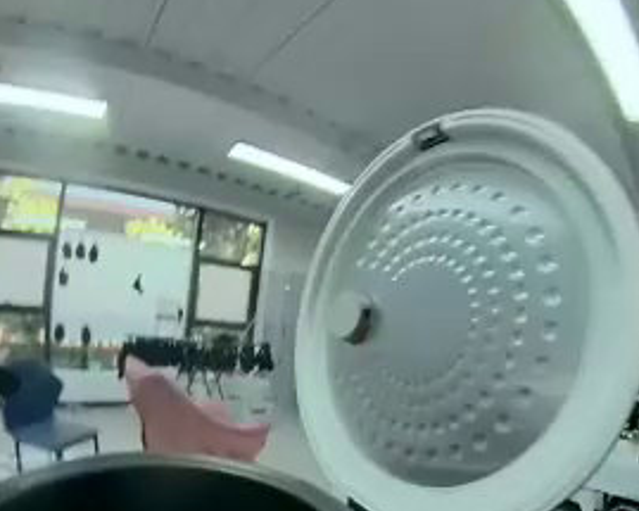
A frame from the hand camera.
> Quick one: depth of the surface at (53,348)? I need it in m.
I'd estimate 3.501 meters.
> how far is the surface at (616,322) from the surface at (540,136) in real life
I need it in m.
approx 0.098 meters
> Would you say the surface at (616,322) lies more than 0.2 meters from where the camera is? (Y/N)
N.
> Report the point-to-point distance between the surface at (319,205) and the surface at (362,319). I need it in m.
5.261 meters or so.
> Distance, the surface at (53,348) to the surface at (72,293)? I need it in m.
~0.670 meters
